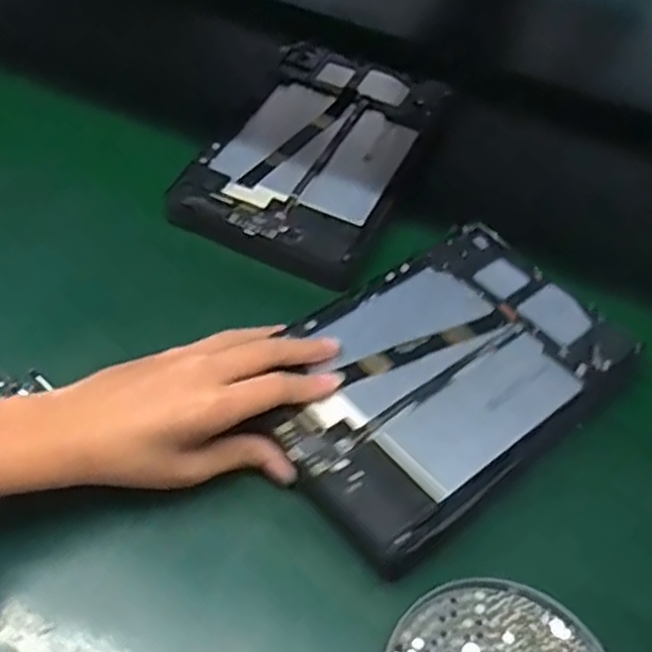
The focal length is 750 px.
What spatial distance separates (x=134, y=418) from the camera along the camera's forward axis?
0.385 metres

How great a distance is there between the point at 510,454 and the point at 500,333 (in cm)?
9.4

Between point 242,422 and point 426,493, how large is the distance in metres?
0.106

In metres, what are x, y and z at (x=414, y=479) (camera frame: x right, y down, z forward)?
(0.048, 0.084, 0.410)

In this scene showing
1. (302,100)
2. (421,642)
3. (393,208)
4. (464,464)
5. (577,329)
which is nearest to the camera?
(421,642)

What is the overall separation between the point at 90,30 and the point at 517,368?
0.927 metres

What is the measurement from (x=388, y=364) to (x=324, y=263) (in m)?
0.103

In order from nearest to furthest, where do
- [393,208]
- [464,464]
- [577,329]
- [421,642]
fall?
[421,642] → [464,464] → [577,329] → [393,208]

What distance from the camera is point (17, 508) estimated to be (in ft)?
1.327

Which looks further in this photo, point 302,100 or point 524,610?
point 302,100

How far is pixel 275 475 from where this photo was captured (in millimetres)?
431

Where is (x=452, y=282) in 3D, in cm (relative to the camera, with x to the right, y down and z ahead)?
(8.7, -3.0, 52.5)

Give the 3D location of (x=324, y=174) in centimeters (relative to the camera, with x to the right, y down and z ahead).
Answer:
(-0.2, -11.9, 59.1)

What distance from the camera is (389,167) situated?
60.1cm

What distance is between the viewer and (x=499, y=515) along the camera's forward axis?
0.443 m

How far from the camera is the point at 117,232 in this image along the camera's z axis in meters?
0.580

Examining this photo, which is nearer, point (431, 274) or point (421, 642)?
point (421, 642)

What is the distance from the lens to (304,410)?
1.417ft

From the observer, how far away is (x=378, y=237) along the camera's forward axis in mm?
564

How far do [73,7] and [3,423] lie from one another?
919 millimetres

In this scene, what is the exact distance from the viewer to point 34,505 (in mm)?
407

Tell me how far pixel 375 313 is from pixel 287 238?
0.317ft
